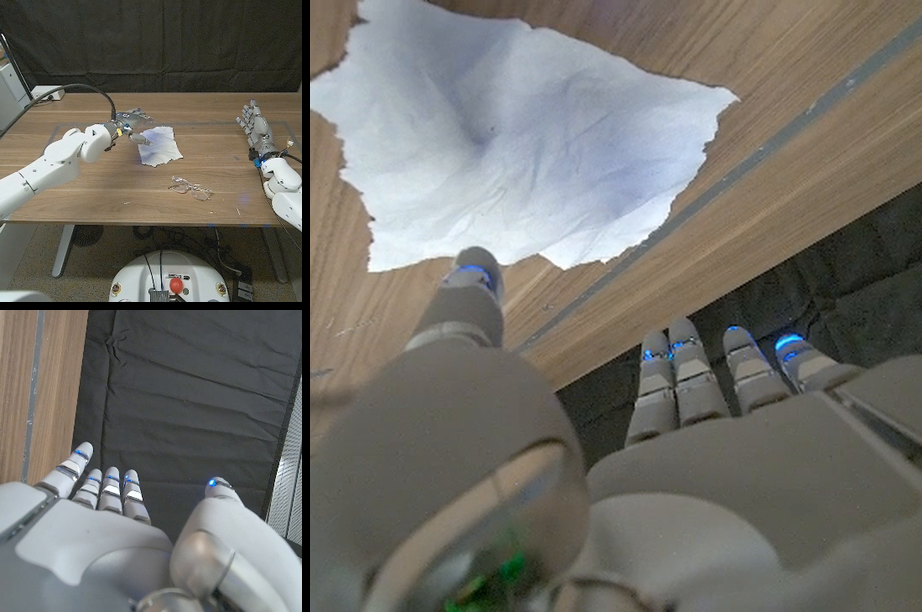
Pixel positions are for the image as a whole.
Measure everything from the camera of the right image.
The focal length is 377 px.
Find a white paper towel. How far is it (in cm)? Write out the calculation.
Pixel: (516, 139)
Endpoints: (337, 136), (713, 136)
Size in pixels = 713 - 337 = 376 px
Physical size ≈ 19.9 cm
Depth = focal length · physical size / size in pixels = 377 · 19.9 / 376 = 20.0 cm
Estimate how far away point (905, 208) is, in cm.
49.2
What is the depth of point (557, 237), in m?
0.279
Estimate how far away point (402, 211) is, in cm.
21.3
